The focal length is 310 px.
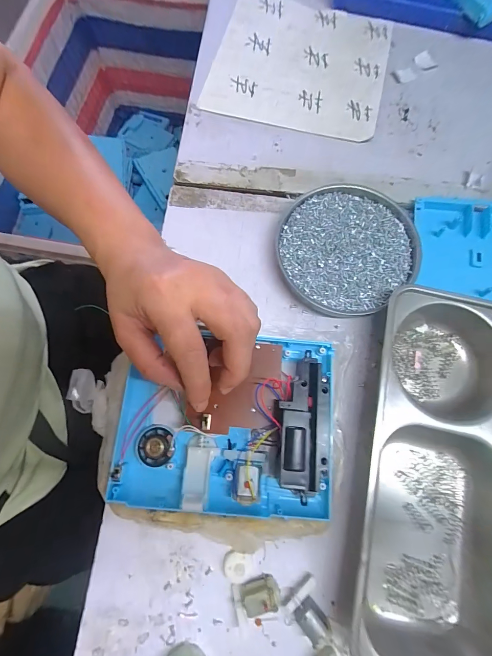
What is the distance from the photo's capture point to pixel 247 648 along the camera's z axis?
234mm

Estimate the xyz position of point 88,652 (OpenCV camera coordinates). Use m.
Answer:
(-0.118, 0.243, 0.231)

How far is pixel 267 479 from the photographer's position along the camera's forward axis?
0.772 feet

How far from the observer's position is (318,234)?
313 mm

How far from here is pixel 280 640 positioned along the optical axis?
23.5 centimetres

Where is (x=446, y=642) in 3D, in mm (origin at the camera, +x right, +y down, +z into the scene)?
(147, 231, 226)

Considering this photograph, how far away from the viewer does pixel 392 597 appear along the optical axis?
0.239 m

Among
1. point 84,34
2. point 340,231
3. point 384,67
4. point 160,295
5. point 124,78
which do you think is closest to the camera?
point 160,295

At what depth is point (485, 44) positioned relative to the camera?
0.394 metres

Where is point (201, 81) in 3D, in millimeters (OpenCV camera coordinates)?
(-55, -301, 376)

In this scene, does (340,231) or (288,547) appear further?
(340,231)

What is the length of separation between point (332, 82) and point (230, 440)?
430 millimetres

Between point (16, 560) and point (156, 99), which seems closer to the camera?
point (16, 560)

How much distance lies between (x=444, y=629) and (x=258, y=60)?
0.606 m

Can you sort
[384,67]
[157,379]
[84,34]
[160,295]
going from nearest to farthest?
[160,295] → [157,379] → [384,67] → [84,34]

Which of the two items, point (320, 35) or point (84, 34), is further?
point (84, 34)

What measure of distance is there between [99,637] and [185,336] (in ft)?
0.811

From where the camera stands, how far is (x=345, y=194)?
0.320 meters

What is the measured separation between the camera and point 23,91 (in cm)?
24.6

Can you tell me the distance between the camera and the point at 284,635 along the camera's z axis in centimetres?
23.6

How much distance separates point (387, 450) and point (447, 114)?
389mm

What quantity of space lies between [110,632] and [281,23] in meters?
0.670

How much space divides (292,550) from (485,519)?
6.20 inches
